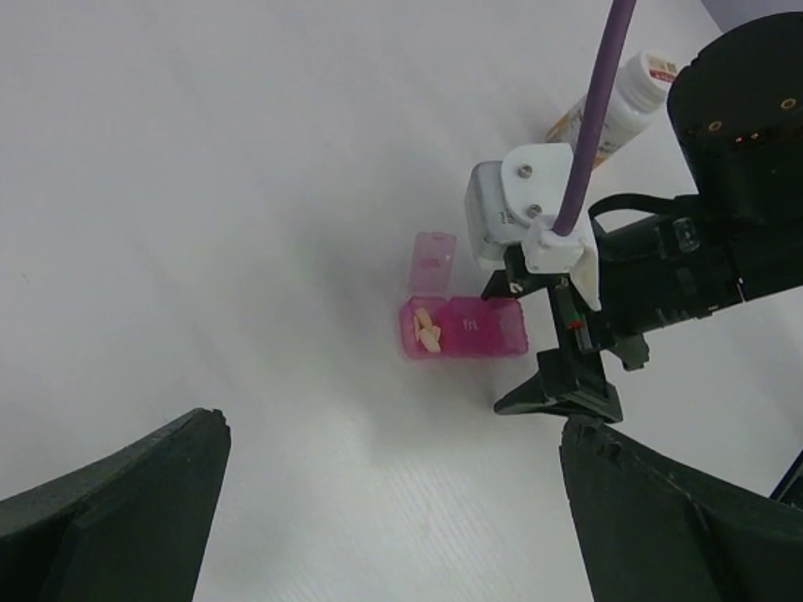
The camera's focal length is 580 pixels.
If x were measured rightward from the left edge, which of the small white bottle @ [645, 79] and the image centre would have the higher x, the centre or the object?
the object
Pulling a blind down over this picture from the top, which disappears first: the small white bottle @ [645, 79] or the lid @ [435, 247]?
the small white bottle
Does a tool sliding straight from the small white bottle @ [645, 79] to the lid move toward the image's right edge?
no
